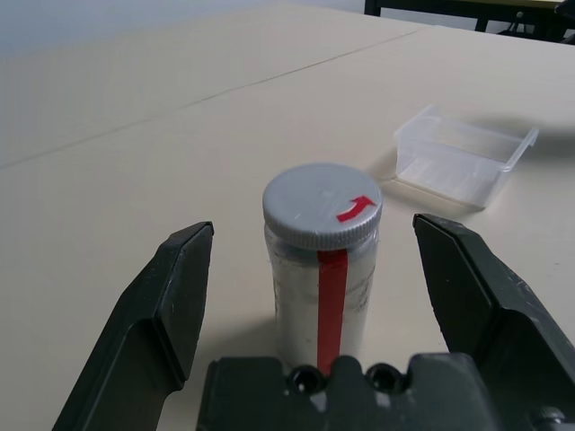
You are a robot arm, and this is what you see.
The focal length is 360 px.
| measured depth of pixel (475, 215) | 0.304 m |
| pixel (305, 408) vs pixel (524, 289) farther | Pixel (524, 289) |
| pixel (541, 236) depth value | 0.282 m |
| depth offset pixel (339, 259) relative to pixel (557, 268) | -0.124 m |
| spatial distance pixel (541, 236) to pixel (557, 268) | 0.037 m |
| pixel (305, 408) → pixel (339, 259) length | 0.077 m |
